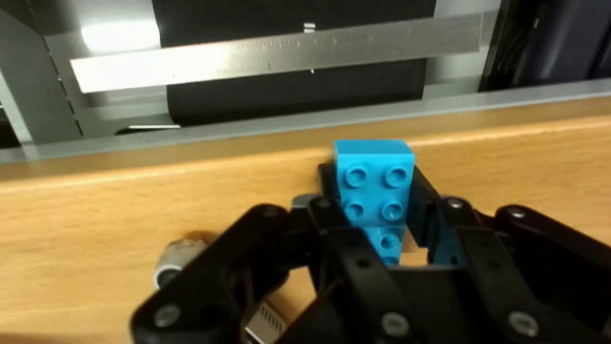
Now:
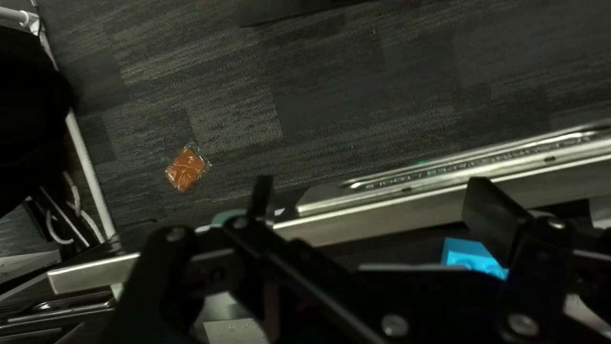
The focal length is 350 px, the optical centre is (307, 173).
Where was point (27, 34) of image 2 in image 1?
out of view
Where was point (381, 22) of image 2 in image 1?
out of view
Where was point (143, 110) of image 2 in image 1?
out of view
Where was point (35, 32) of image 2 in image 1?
out of view
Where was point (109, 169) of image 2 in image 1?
out of view
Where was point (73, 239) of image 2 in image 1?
out of view
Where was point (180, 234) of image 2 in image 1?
on the gripper
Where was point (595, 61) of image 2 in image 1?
out of view
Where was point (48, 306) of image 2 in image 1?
out of view
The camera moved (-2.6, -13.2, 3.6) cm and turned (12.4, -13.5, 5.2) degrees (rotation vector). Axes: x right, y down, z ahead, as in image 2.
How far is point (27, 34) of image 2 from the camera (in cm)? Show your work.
In image 1: out of view, so can't triangulate
Estimated depth ~ 124.0 cm
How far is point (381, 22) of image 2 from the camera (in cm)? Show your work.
In image 1: out of view, so can't triangulate
Estimated depth ~ 108.1 cm
